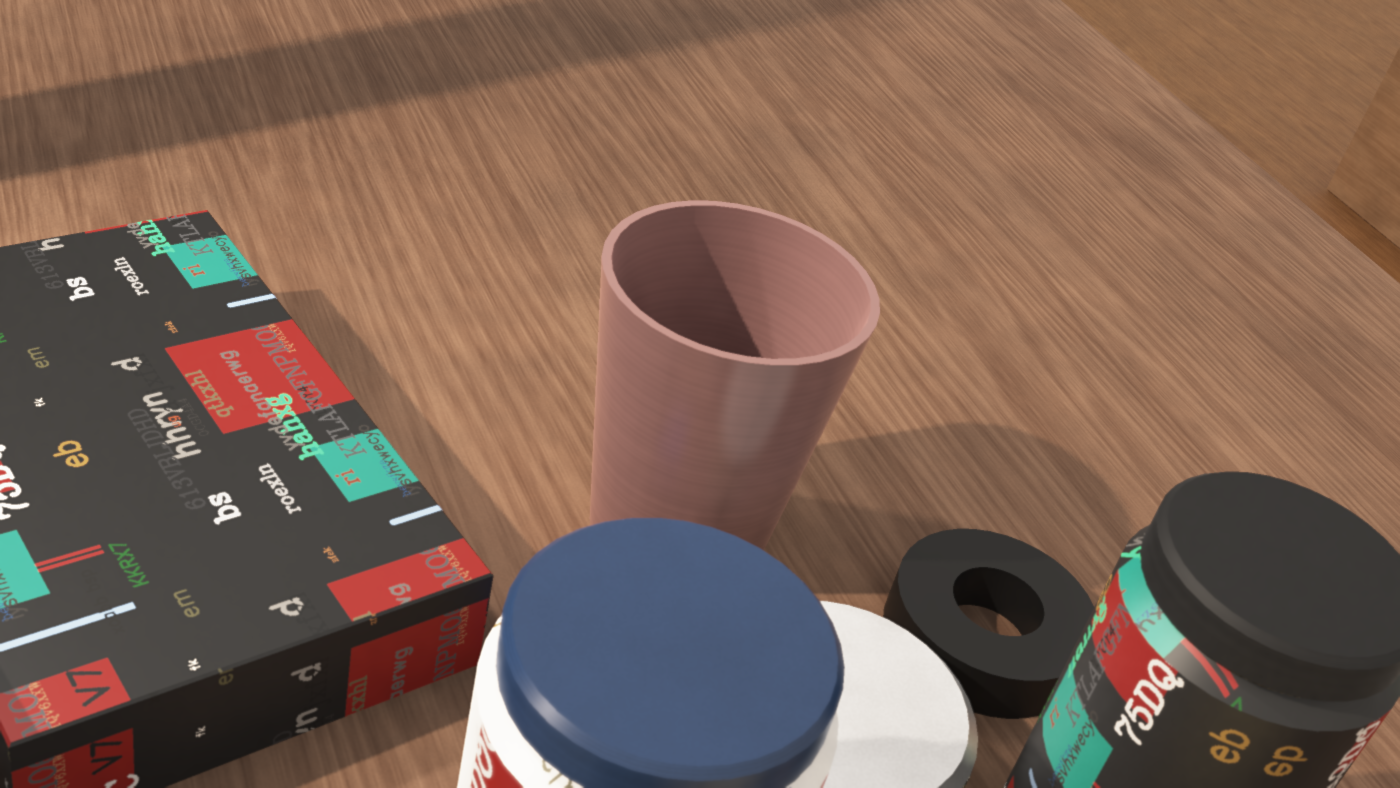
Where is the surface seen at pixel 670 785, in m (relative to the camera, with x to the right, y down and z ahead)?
(-0.006, 0.077, 0.306)

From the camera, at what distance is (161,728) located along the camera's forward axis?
16.15 inches

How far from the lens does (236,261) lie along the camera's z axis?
55.3 centimetres

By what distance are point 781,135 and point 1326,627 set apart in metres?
0.492

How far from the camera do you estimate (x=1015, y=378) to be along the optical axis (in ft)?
2.190

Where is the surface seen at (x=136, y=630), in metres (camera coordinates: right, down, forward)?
(-0.151, 0.063, 0.415)

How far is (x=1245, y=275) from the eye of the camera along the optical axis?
78.1 cm

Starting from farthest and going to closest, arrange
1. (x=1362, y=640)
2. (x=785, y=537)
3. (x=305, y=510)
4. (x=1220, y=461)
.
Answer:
(x=1220, y=461) → (x=785, y=537) → (x=305, y=510) → (x=1362, y=640)

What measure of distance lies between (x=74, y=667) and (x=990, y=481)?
34.6 centimetres

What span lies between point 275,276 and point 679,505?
0.724 ft

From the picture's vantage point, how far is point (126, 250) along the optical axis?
545 millimetres

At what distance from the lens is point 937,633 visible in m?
0.507

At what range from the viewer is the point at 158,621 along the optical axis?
41.9 cm

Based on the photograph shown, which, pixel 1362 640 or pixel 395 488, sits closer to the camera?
pixel 1362 640

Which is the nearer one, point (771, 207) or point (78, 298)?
point (78, 298)

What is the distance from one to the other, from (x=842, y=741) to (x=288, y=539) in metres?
0.170

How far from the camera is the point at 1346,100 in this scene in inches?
119.67
